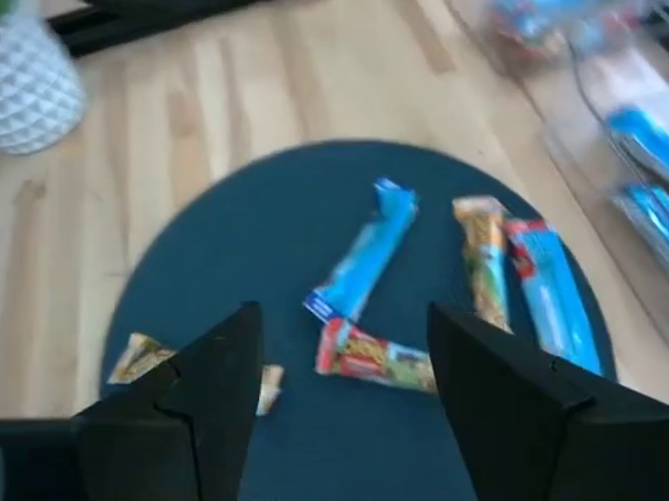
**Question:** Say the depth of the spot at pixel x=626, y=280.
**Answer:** 34.1 cm

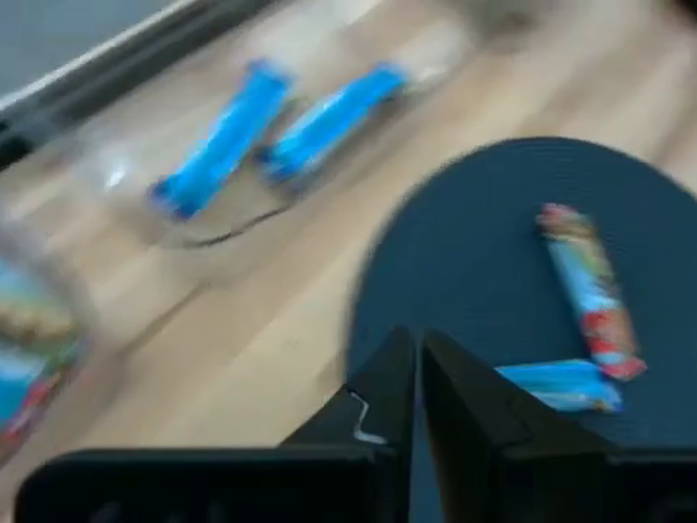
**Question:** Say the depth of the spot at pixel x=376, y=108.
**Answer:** 35.2 cm

